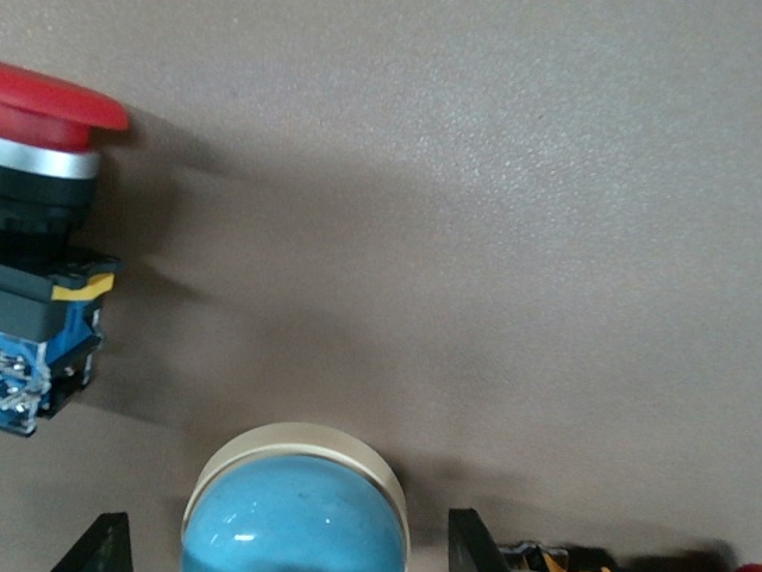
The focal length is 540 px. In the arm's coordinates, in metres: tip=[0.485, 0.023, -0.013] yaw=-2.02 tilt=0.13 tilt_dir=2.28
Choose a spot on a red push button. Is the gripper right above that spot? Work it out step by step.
Red push button: at (7, 252)
Going straight down, the gripper lands at: (289, 520)
Error right in the image: about -0.055 m
Error up in the image: about 0.084 m
Image right, in the arm's axes = (cos(yaw), sin(yaw)) = (cos(-2.02), sin(-2.02)) = (-0.434, -0.901)
Image up, in the arm's axes = (-sin(yaw), cos(yaw)) = (0.901, -0.434)
Move = error right * image right + error up * image up = -0.055 * (-0.434, -0.901) + 0.084 * (0.901, -0.434) = (0.100, 0.013) m
New position = tip + move = (0.485, 0.023) + (0.100, 0.013) = (0.585, 0.036) m
Distance to move = sqrt(0.100^2 + 0.013^2) = 0.101 m
Lined up (within 0.02 m)? 0.101 >= 0.02, so no
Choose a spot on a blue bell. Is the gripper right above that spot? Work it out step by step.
Blue bell: at (294, 546)
Going straight down, the gripper lands at: (289, 520)
Error right in the image: about 0.006 m
Error up in the image: about 0.017 m (measured in the arm's xy plane; from this camera angle, the point appears below the landing spot)
Image right, in the arm's axes = (cos(yaw), sin(yaw)) = (cos(-2.02), sin(-2.02)) = (-0.434, -0.901)
Image up, in the arm's axes = (-sin(yaw), cos(yaw)) = (0.901, -0.434)
Move = error right * image right + error up * image up = 0.006 * (-0.434, -0.901) + 0.017 * (0.901, -0.434) = (0.013, -0.013) m
New position = tip + move = (0.485, 0.023) + (0.013, -0.013) = (0.498, 0.010) m
Distance to move = sqrt(0.013^2 + (-0.013)^2) = 0.018 m
Lined up (within 0.02 m)? 0.018 < 0.02, so yes
